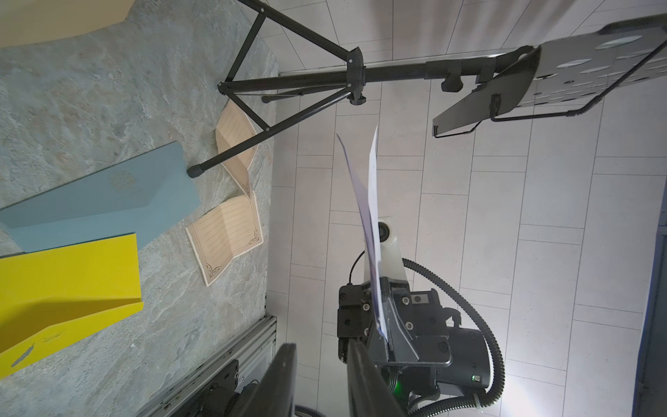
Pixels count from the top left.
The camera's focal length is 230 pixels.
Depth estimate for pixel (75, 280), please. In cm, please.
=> 27.0 cm, roughly.
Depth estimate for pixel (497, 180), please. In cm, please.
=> 60.0 cm, roughly.
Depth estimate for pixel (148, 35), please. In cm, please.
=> 32.6 cm, roughly.
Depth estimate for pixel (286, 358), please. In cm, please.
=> 8.3 cm, roughly.
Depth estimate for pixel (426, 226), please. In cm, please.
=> 64.8 cm, roughly.
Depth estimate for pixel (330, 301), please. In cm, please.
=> 72.6 cm, roughly.
